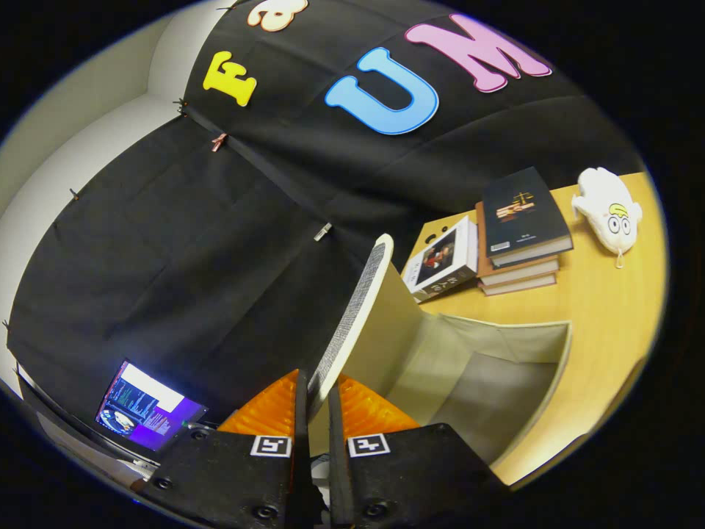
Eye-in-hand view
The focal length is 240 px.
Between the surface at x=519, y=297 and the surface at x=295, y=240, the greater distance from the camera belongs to the surface at x=295, y=240.
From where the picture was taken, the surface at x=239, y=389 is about 780 millimetres away.
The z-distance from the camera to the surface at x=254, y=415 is 74 millimetres.
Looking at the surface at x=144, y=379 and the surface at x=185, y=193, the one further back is the surface at x=185, y=193.
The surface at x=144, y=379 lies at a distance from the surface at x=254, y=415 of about 844 millimetres.
